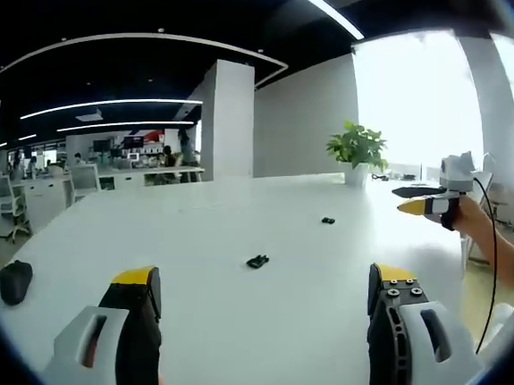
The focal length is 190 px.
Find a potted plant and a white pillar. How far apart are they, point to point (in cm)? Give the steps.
Potted plant: at (358, 147), depth ≈ 89.9 cm
White pillar: at (225, 90), depth ≈ 291.0 cm
Difference across the image ≈ 173.2 cm
Depth difference = 291.0 - 89.9 = 201.1 cm
Straight-line distance = sqrt(difference across the image^2 + depth difference^2) = sqrt(173.2^2 + 201.1^2) = 265.4 cm
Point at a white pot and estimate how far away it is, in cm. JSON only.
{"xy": [354, 177], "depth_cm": 93.3}
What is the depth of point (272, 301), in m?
0.166
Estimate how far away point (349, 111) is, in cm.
234.8
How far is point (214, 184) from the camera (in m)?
0.930
